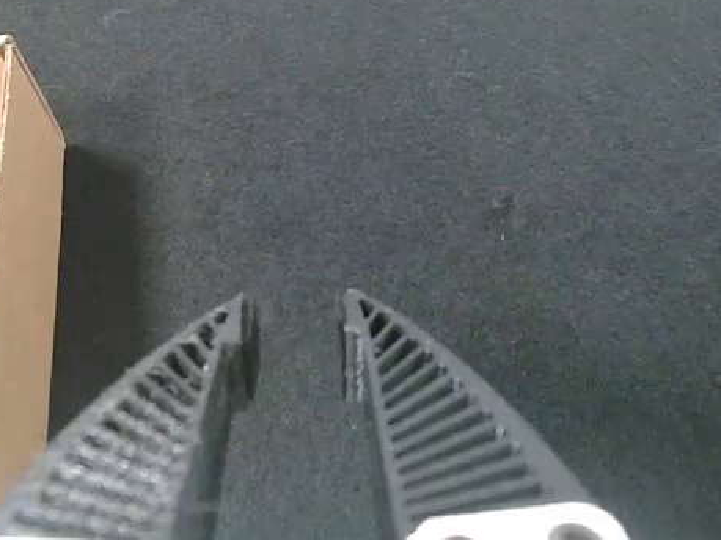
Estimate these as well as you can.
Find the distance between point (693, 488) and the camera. Around 19.4 centimeters.
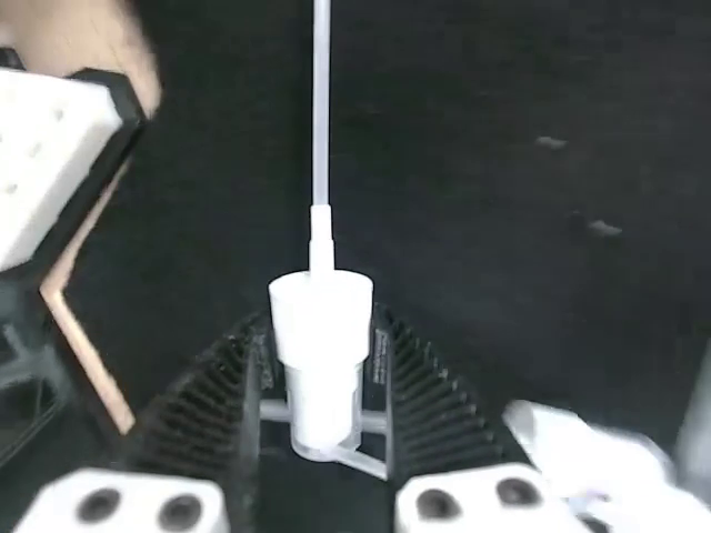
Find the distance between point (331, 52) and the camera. Around 12.4 centimeters.
